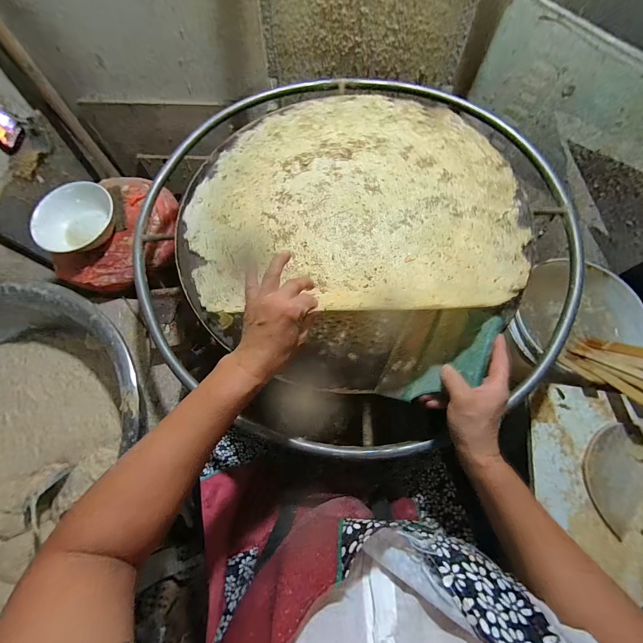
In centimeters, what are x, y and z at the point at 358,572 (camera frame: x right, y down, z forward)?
(2.9, 19.4, 22.5)

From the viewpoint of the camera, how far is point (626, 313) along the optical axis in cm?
67.8

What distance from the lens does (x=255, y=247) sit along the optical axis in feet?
1.707

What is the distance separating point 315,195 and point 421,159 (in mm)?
225

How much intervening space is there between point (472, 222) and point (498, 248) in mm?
66

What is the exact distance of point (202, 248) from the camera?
20.78 inches

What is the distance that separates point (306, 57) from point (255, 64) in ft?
0.438

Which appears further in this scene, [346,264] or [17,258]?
[17,258]

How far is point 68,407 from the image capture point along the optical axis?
0.589 meters

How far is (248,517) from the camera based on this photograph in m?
0.524

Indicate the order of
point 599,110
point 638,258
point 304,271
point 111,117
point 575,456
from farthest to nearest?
1. point 111,117
2. point 638,258
3. point 599,110
4. point 575,456
5. point 304,271

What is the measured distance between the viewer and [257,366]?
0.306 m

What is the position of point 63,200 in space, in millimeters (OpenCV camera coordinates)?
(-599, -280, 675)

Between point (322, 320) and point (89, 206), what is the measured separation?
0.674 m

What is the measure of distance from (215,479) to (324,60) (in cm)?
101.8

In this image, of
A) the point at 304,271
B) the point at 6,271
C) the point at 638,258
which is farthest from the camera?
the point at 6,271

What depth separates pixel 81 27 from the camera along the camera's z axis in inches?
29.04

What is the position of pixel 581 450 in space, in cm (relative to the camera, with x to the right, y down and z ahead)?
(49.3, 24.5, 55.1)

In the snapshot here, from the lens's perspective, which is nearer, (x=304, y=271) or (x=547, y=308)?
(x=304, y=271)

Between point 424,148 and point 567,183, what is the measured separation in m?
0.433

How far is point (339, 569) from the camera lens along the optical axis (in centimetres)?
19.5

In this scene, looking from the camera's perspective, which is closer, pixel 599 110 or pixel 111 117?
pixel 599 110

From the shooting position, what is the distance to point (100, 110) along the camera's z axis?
2.971 ft
